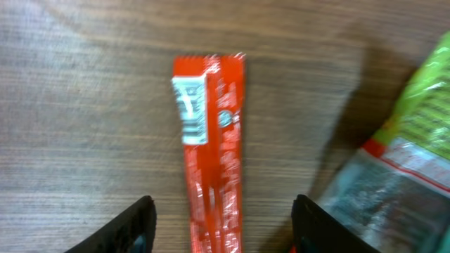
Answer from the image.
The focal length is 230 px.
20 millimeters forward along the gripper axis — would that still leave it short of the red packet located at [208, 76]? (yes/no)
Yes
The red packet located at [208, 76]: how far above or below the gripper axis, as the wrist camera sees it, in mm? Digits only. Positive means up.
45
if the hand moves 69 millimeters straight ahead, does it still fall short of the white barcode label located at [190, 85]
(yes/no)
No
With a tolerance of 30 millimeters, is the gripper pointed at the white barcode label located at [190, 85]? (yes/no)
No
How far is the red packet located at [208, 76] displaced sideways from the gripper fingers, in mm? Digits only. Count left as positive.
7
